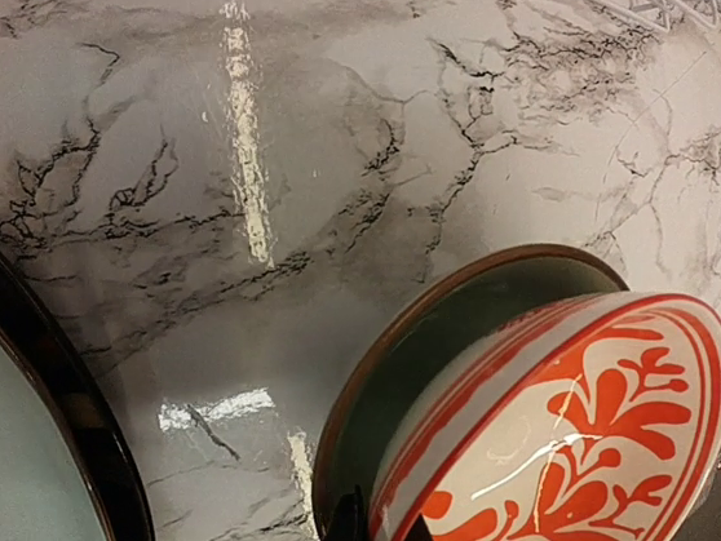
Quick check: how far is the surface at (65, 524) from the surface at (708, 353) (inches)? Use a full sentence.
The Euclidean distance from the surface at (65, 524) to the surface at (708, 353) measures 8.1 inches.
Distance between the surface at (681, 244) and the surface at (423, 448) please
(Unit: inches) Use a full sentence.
Taking depth into account, the surface at (681, 244) and the surface at (423, 448) are 9.7 inches apart.
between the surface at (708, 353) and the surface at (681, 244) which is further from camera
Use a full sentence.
Of the surface at (708, 353) and the surface at (681, 244), the camera is farther from the surface at (681, 244).
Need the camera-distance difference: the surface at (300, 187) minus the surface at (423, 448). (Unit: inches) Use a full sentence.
The depth of the surface at (300, 187) exceeds that of the surface at (423, 448) by 2.8 inches.
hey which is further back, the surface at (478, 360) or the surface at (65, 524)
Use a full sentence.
Of the surface at (478, 360) and the surface at (65, 524), the one with the larger depth is the surface at (65, 524).
